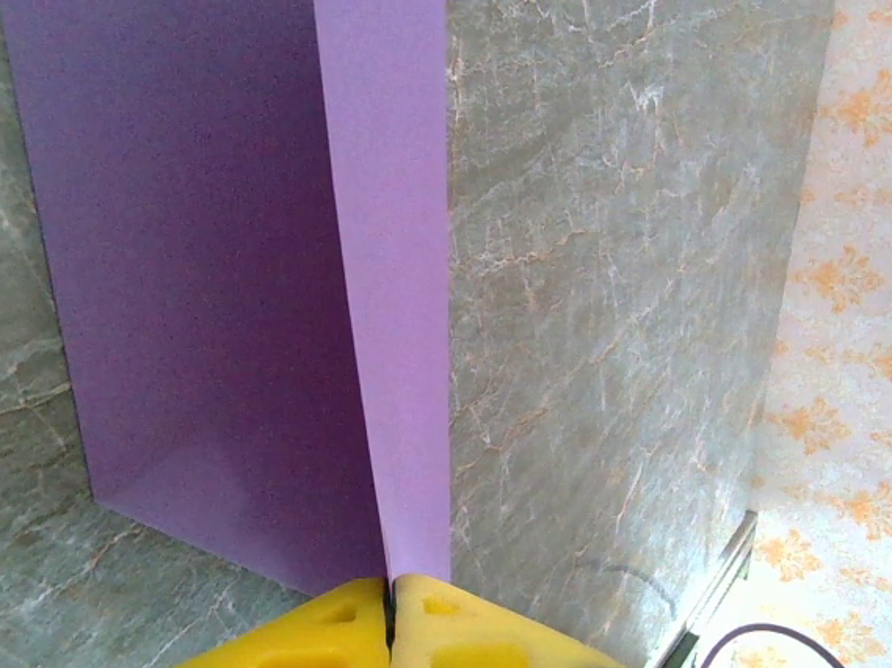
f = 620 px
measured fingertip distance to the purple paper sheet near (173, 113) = 75 mm
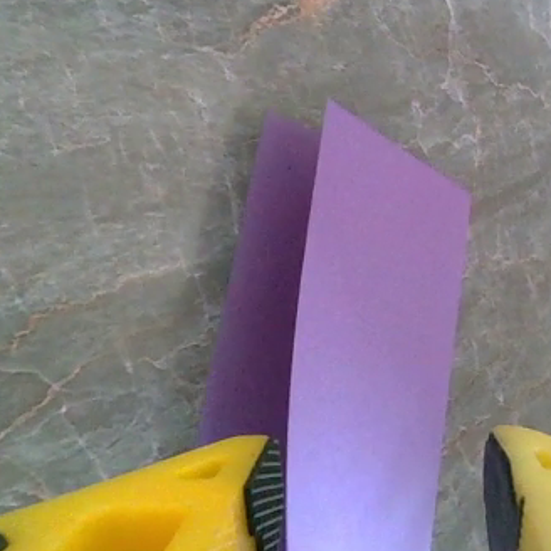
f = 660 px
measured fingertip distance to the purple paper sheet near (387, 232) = 107 mm
